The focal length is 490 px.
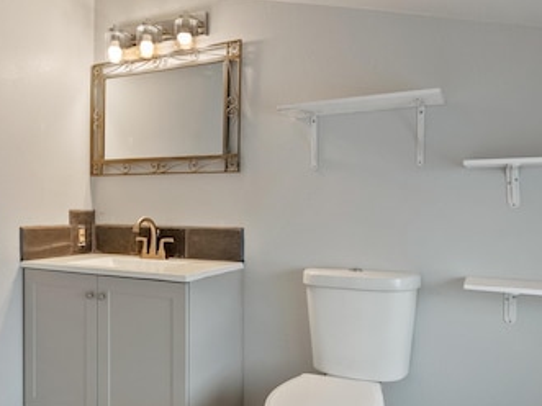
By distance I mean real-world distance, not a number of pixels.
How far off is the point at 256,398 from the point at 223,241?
709 millimetres

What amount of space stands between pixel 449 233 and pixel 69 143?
1.81 meters

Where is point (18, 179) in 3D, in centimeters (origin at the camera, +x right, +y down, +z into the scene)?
(-114, -11, 214)

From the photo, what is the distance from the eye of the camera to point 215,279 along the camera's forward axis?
197cm

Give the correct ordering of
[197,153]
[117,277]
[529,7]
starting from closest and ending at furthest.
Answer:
1. [529,7]
2. [117,277]
3. [197,153]

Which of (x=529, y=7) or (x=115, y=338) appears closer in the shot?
(x=529, y=7)

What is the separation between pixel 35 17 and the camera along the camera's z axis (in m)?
2.22

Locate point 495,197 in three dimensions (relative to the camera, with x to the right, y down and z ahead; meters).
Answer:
(0.78, -0.02, 1.79)

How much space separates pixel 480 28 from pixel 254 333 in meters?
1.49

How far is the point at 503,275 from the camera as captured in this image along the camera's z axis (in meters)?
1.78

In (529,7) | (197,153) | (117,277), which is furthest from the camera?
(197,153)

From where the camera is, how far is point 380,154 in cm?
196

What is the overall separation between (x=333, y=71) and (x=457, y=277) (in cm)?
94

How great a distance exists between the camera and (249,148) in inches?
86.6

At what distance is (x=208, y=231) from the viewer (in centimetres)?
225

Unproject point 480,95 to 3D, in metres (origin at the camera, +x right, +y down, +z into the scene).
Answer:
(0.74, -0.38, 1.82)

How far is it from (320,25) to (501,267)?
1.17 meters

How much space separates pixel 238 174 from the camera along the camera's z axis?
2218 millimetres

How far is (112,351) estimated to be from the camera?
1933 millimetres

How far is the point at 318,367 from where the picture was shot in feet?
6.11

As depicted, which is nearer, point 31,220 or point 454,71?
point 454,71

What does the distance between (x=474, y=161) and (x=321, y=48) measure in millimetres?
775

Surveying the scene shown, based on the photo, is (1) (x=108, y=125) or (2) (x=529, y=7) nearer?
(2) (x=529, y=7)
